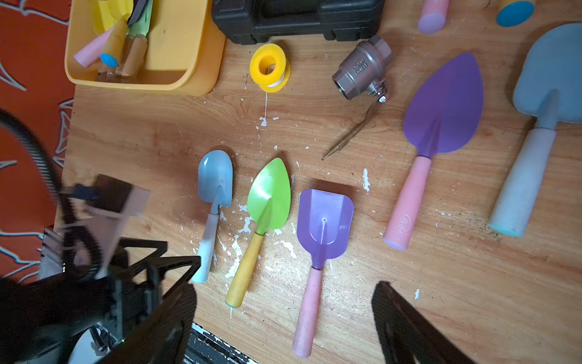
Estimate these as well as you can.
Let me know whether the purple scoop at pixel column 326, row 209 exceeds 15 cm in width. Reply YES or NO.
NO
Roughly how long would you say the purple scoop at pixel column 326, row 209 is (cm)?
9.9 cm
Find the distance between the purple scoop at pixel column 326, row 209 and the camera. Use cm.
27.5 cm
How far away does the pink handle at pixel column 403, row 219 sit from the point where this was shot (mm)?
225 mm
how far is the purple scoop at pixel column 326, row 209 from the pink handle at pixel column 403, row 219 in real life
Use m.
0.090 m
